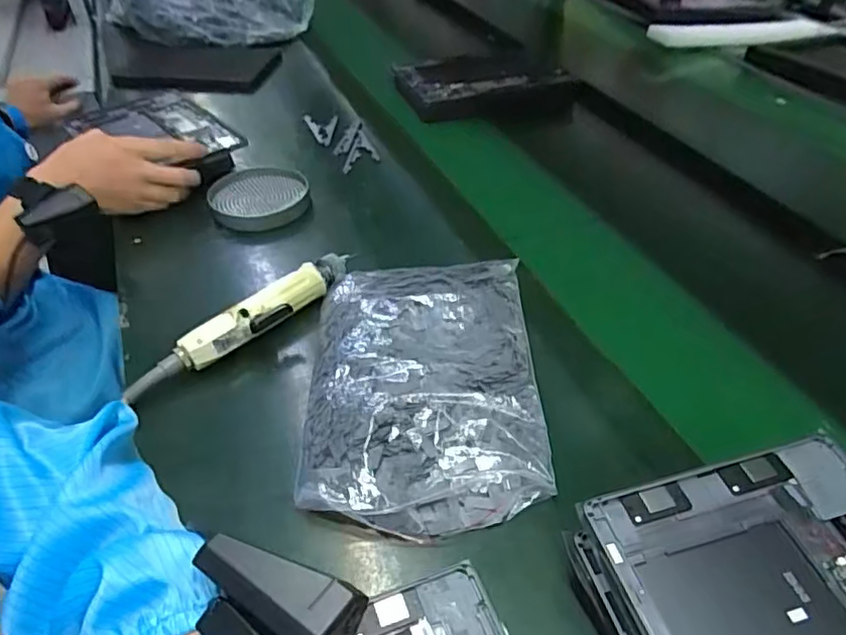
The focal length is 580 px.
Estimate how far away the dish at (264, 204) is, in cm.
68.3
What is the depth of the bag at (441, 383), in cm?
47.1
